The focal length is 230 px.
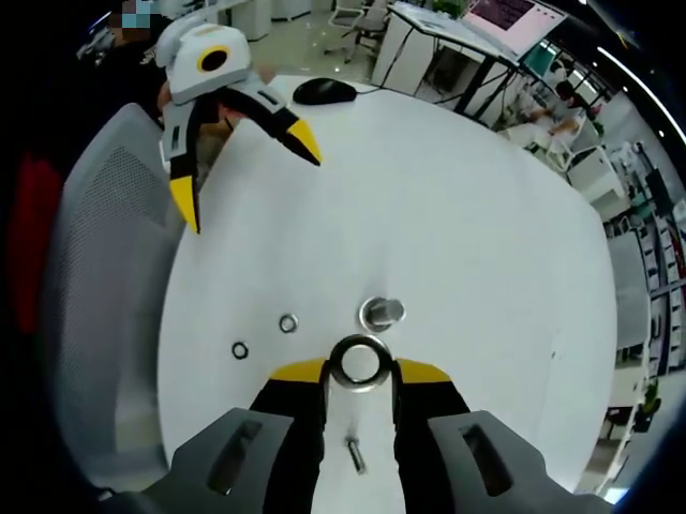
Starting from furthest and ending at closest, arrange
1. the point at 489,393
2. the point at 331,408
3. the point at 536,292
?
1. the point at 536,292
2. the point at 489,393
3. the point at 331,408

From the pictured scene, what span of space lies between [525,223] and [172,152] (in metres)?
0.502

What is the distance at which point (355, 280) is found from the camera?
240 mm

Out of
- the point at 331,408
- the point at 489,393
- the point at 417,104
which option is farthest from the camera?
the point at 417,104

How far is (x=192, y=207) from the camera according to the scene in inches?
5.71

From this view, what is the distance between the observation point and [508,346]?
0.248m

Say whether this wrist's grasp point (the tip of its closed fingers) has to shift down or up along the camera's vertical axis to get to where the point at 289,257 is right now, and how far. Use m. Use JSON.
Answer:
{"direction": "up", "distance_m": 0.066}

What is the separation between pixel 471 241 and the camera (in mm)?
282

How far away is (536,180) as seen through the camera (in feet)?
1.239

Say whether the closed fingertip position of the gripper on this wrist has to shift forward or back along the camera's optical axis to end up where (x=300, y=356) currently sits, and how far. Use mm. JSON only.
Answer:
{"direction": "forward", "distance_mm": 83}

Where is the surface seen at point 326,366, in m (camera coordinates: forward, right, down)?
(0.103, -0.012, 0.051)

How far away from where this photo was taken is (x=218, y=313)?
0.205 metres

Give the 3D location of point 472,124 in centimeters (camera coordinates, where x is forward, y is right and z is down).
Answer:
(38.2, 26.6, -30.2)

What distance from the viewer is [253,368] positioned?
0.196 metres

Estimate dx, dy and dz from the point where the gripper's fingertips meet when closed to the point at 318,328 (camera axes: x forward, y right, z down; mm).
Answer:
(94, -36, 5)

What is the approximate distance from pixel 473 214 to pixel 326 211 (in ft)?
0.699

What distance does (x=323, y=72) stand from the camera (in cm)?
147.7

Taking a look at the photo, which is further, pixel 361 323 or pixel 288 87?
pixel 288 87

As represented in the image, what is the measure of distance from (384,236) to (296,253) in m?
0.101

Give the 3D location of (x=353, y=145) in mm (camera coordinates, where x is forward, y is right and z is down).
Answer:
(296, 3, -168)

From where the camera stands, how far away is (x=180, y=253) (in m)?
0.214

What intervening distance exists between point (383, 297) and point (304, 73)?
2.109 metres

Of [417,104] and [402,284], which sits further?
[417,104]

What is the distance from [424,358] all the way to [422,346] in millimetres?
14

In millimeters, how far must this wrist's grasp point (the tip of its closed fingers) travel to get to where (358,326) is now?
101

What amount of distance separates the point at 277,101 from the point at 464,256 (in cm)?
28.0

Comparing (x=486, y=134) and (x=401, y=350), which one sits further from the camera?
(x=486, y=134)
